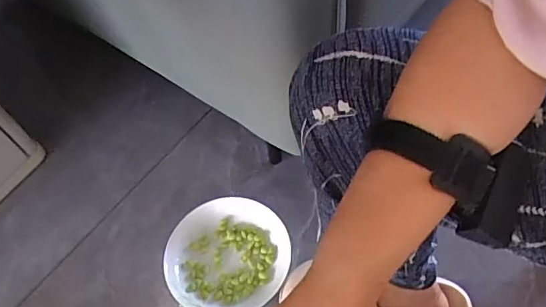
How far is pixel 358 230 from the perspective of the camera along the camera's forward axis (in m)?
0.278

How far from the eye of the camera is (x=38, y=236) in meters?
0.815

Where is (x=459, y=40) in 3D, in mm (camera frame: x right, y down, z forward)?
(111, -67, 287)

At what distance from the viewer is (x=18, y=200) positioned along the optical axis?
86.9cm

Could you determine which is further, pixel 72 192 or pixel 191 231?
pixel 72 192

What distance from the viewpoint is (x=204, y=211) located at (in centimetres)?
75.1

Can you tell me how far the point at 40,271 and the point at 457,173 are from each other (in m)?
0.698

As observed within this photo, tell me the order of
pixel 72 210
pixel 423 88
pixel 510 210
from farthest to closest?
pixel 72 210
pixel 510 210
pixel 423 88

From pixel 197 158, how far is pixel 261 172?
4.43 inches

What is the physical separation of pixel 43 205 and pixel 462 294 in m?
0.684

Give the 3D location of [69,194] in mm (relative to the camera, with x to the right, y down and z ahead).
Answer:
(-348, 70, 848)

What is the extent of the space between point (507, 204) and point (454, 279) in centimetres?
34.5

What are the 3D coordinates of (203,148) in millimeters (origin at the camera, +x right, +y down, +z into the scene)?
(-120, -9, 858)

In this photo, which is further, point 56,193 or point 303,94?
point 56,193

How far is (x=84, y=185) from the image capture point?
85.8 centimetres

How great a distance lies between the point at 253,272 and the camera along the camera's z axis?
0.719m

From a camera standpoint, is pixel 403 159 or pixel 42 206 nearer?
pixel 403 159

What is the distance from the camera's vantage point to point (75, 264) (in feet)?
2.463

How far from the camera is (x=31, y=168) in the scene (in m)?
0.883

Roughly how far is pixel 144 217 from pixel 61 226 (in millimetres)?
137

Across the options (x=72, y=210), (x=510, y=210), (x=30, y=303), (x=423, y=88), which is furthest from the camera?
(x=72, y=210)

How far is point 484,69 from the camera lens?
0.938 ft

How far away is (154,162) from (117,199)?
8.7cm
